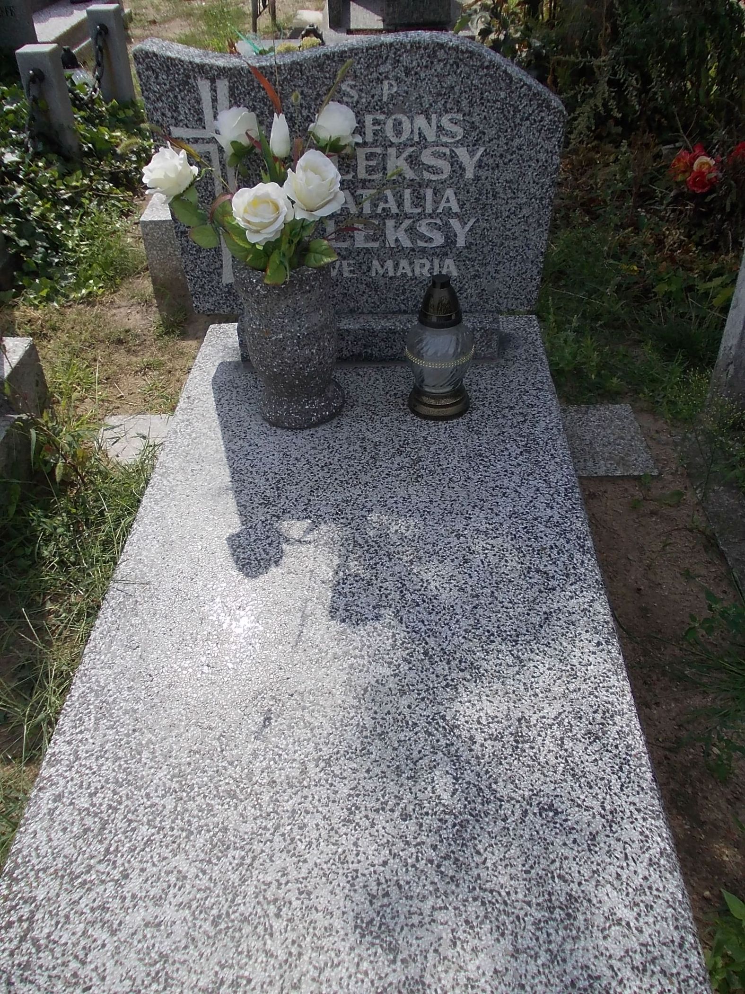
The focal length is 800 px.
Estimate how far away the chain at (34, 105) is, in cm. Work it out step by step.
Opposite edges: (34, 68), (32, 153)
Physical size ≈ 31.0 cm
Apparent size = √((34 − 32)² + (153 − 68)²) = 85 px
Depth = focal length × physical size / apparent size = 800 × 31.0 / 85 = 291.8 cm
